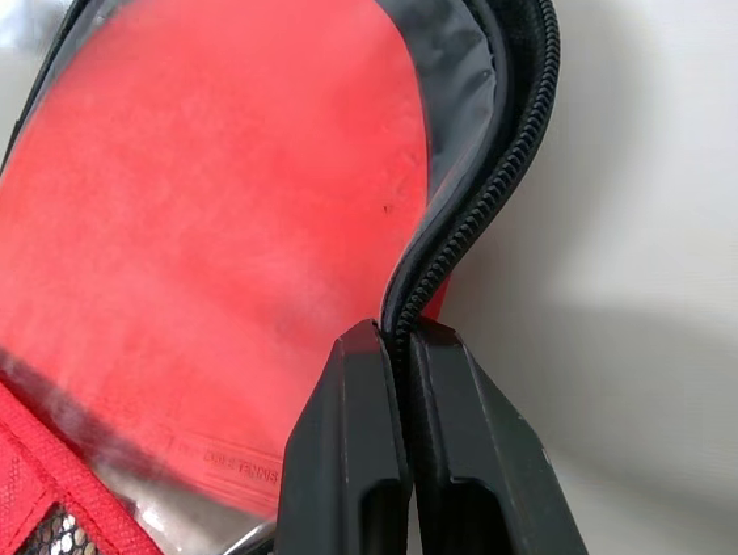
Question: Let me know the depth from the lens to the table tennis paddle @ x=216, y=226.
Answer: 13 centimeters.

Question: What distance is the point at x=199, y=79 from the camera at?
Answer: 14 centimeters.

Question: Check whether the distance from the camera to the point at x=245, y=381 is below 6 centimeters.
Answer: No.

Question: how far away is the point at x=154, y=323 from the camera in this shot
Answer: 13 centimeters.

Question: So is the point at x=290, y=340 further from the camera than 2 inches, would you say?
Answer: Yes.

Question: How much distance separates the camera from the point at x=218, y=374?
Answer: 12 centimeters.

